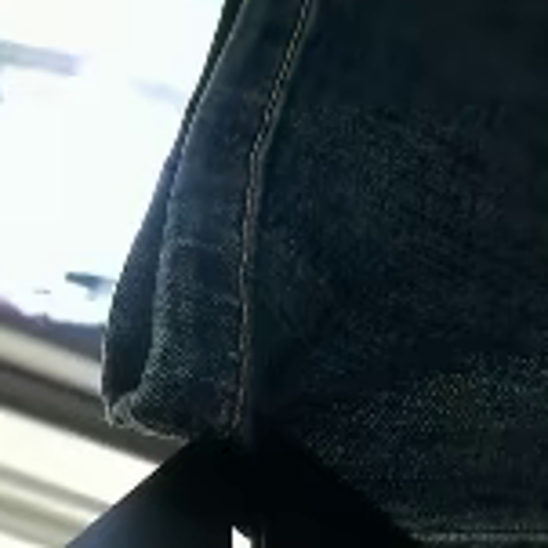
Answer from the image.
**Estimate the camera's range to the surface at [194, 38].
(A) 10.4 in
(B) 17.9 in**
(A)

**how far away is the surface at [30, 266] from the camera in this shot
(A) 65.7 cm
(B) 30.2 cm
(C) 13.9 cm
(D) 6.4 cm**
(B)

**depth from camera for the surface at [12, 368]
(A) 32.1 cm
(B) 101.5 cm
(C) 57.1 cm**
(A)

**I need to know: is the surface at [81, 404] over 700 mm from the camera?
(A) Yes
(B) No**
(B)

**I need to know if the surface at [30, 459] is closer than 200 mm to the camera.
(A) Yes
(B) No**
(B)

